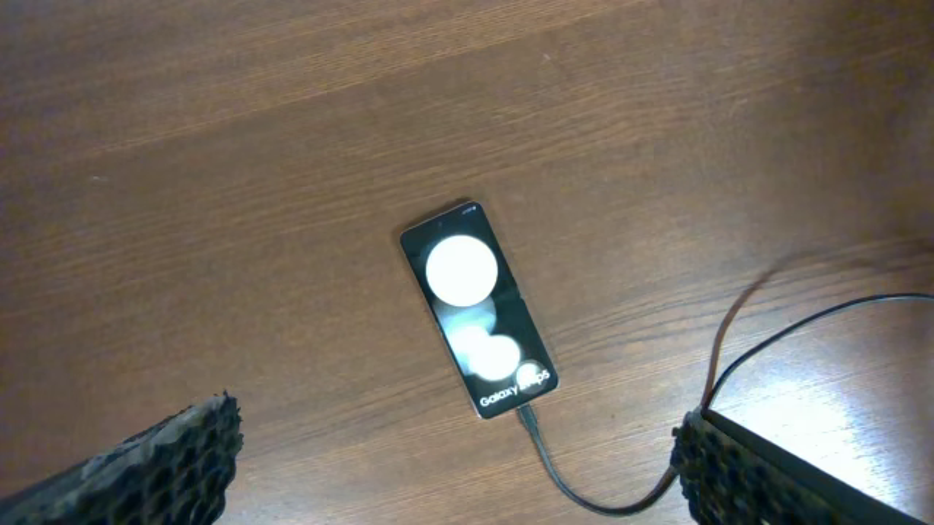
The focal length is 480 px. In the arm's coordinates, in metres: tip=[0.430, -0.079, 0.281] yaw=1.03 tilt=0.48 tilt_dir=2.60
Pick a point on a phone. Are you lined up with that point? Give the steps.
Phone: at (453, 250)
Going straight down, the gripper lands at: (465, 315)
Error right in the image ≈ -0.010 m
Error up in the image ≈ 0.052 m
Image right, in the arm's axes = (cos(yaw), sin(yaw)) = (cos(1.03), sin(1.03)) = (0.515, 0.857)
Image up, in the arm's axes = (-sin(yaw), cos(yaw)) = (-0.857, 0.515)
Move = error right * image right + error up * image up = -0.010 * (0.515, 0.857) + 0.052 * (-0.857, 0.515) = (-0.050, 0.018) m
Goal = tip + move = (0.430, -0.079) + (-0.050, 0.018) = (0.380, -0.061) m
Distance to move = sqrt((-0.050)^2 + 0.018^2) = 0.053 m
Lined up (within 0.02 m)? 0.053 >= 0.02, so no
